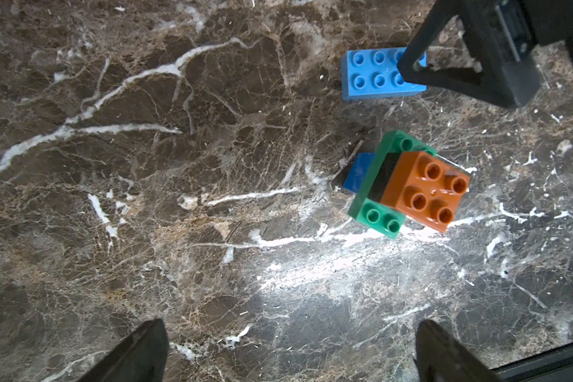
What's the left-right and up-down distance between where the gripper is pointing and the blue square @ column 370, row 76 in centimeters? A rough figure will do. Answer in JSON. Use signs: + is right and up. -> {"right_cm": 7, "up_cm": 7}
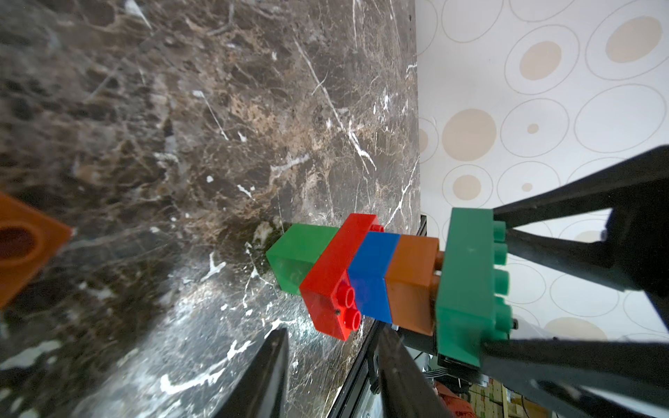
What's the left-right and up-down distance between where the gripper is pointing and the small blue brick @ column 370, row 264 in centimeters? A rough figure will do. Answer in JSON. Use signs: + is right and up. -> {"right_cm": 2, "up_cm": 1}
